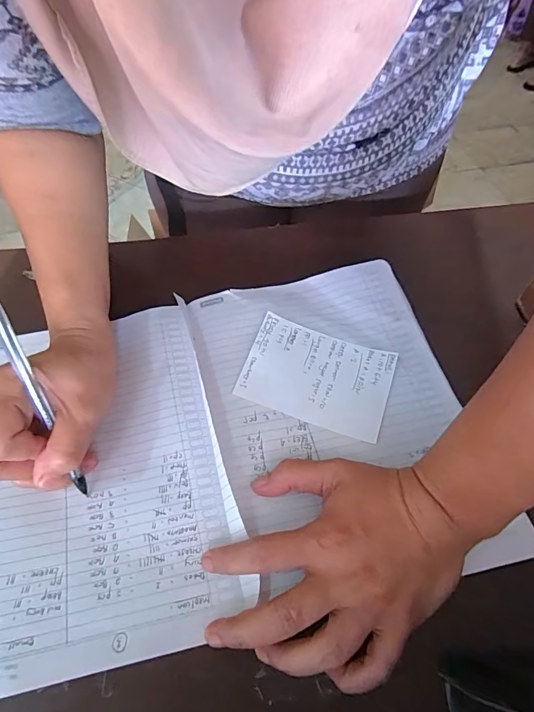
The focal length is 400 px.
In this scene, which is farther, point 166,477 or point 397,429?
point 397,429

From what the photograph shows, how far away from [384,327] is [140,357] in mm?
193

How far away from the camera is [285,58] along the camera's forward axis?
159 mm

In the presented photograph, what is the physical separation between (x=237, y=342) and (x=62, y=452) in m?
0.15

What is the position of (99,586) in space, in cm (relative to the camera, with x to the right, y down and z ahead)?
(-9.7, 13.6, 20.5)

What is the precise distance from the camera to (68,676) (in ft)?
0.58

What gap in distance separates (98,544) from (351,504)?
15.4 cm

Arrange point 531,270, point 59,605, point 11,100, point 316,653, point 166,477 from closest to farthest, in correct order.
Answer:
1. point 316,653
2. point 59,605
3. point 166,477
4. point 11,100
5. point 531,270

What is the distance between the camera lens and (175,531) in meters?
0.23

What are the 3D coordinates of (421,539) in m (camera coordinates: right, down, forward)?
(0.082, 0.101, 0.206)

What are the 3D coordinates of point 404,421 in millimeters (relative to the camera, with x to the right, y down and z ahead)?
(95, 50, 280)

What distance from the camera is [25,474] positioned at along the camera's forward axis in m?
0.21

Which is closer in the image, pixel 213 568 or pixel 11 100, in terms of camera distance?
pixel 213 568

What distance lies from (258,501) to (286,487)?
2.2cm

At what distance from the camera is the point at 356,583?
0.622 ft

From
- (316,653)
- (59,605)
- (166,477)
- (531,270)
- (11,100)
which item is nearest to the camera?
(316,653)

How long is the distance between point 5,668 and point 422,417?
0.955 ft

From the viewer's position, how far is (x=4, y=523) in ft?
0.73

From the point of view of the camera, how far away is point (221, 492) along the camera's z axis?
0.789 feet

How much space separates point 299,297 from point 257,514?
0.18 metres

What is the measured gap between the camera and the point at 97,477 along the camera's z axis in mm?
247

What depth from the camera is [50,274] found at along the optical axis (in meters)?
0.28

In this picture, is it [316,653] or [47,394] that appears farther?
[47,394]
